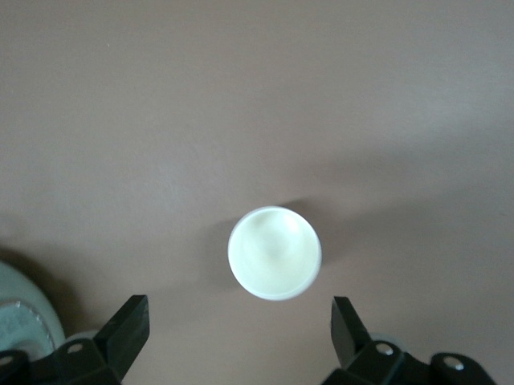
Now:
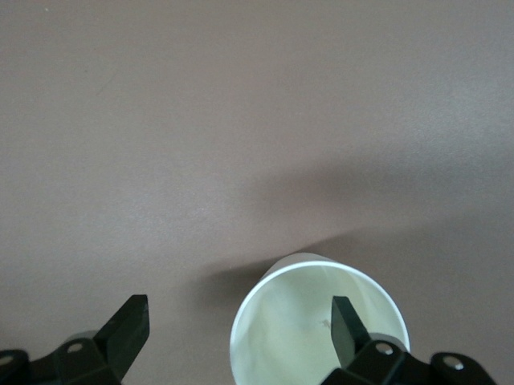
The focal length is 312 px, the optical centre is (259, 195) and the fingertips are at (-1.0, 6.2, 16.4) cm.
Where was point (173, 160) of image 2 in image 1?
[193, 148]
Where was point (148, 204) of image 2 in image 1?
[177, 177]
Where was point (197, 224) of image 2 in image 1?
[208, 191]
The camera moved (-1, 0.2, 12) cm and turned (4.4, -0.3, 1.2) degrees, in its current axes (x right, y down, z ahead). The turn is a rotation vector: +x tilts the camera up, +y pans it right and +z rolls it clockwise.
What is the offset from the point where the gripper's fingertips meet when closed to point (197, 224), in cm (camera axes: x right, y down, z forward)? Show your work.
Same point in image 1: (208, 191)
Lens distortion: small, but there's too little parallax to triangulate reliably
Estimated depth ≈ 22.1 cm
Right of the camera = (x - centre x) · depth / focal length = (197 - 259) · 22.1 / 312 = -4.4 cm
Down from the camera = (y - centre y) · depth / focal length = (224 - 195) · 22.1 / 312 = 2.1 cm
From the fingertips = (right, down, depth) - fingertips = (-4.4, 2.1, 22.1) - (-1.0, 6.2, 16.4) = (-3.4, -4.1, 5.7) cm
Would the fingertips close on that exact spot? no
